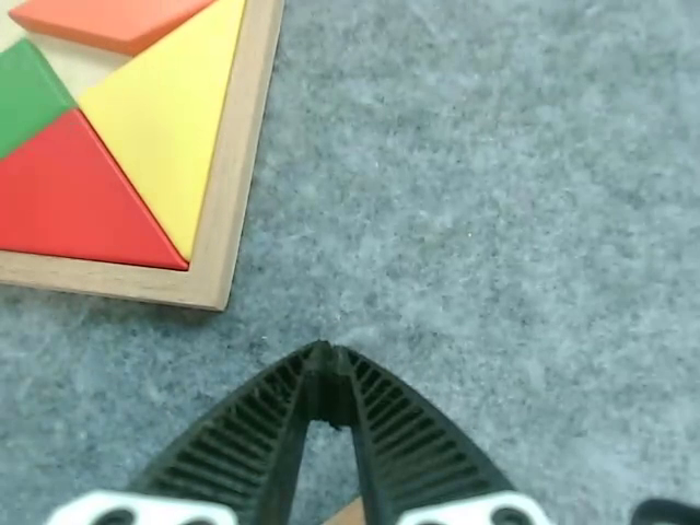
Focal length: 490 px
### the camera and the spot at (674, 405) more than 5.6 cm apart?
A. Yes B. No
A.

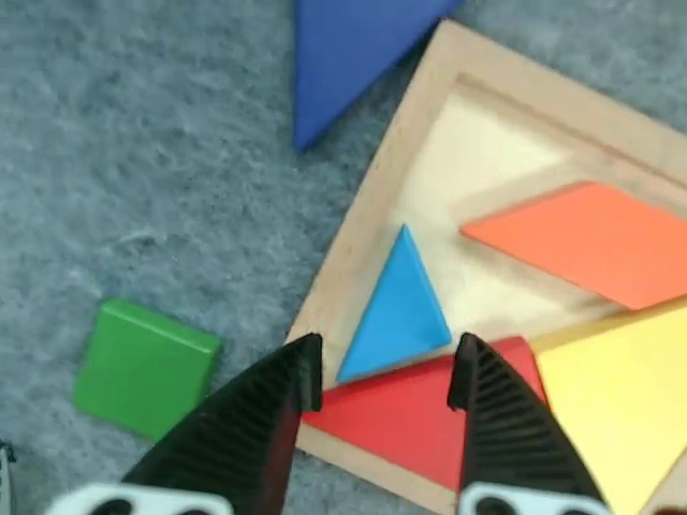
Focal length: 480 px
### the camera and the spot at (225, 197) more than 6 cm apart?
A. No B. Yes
B.

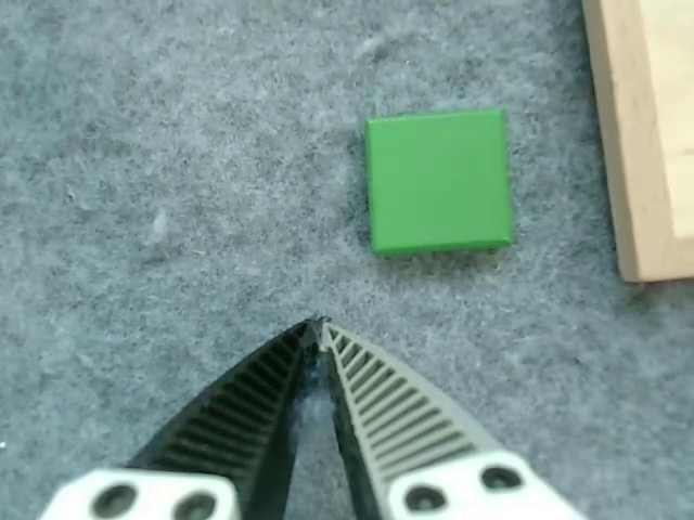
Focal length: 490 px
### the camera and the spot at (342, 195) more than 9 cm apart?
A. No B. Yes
B.

